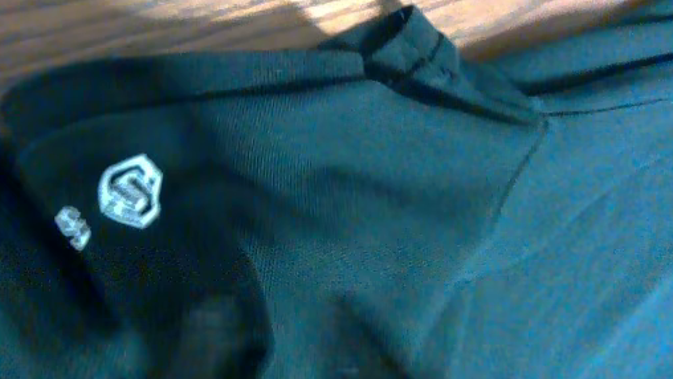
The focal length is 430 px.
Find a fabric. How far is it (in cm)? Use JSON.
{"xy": [402, 231], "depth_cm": 14.0}
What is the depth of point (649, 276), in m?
0.285
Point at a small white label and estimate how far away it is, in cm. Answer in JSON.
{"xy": [131, 179], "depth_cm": 10.9}
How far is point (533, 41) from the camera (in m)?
0.208
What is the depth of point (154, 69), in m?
0.118
